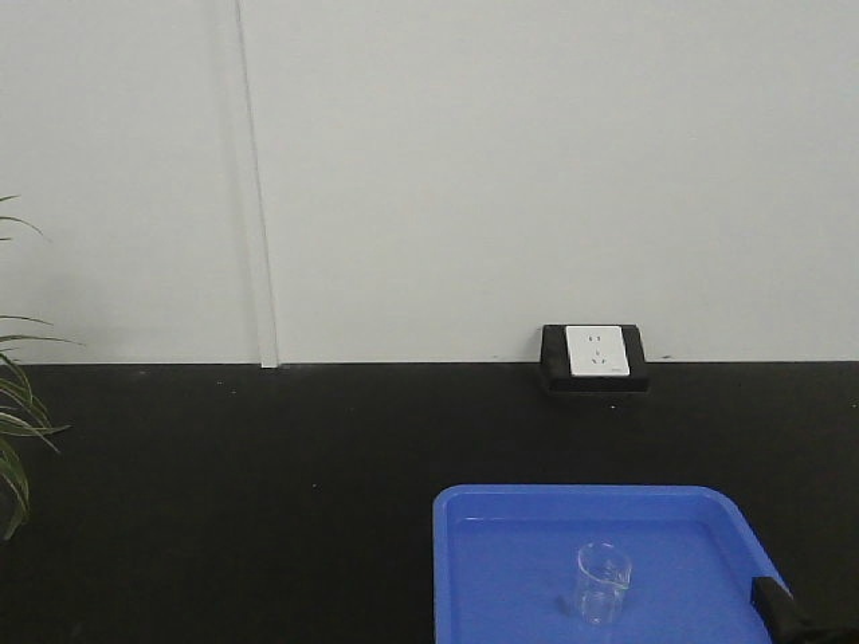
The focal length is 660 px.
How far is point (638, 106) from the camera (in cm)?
91.2
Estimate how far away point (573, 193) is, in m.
0.954
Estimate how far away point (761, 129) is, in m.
0.922
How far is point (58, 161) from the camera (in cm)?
92.6
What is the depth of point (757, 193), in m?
0.963
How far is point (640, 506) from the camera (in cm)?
74.5
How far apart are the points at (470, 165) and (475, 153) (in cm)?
1.8
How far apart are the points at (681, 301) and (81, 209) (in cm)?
91.5
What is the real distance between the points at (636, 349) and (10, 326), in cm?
97.4
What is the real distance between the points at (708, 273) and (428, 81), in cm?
51.3
